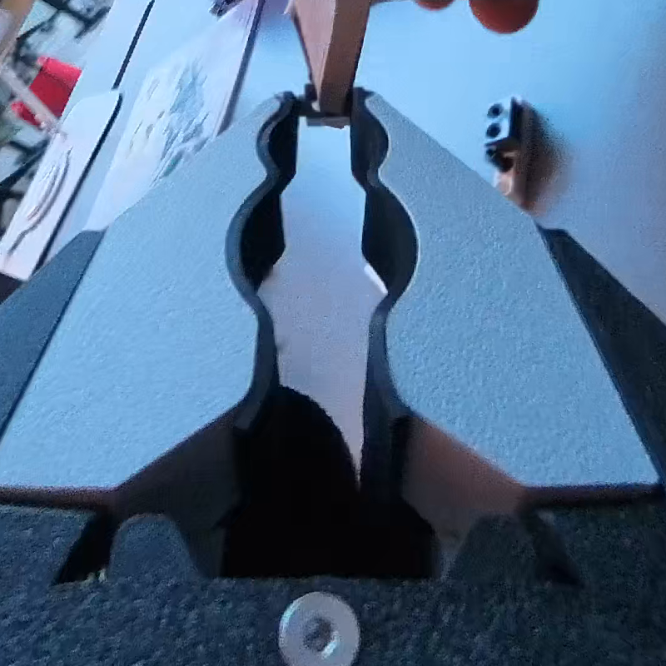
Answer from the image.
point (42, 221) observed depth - 62.7 cm
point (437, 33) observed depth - 27.2 cm
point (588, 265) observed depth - 9.1 cm
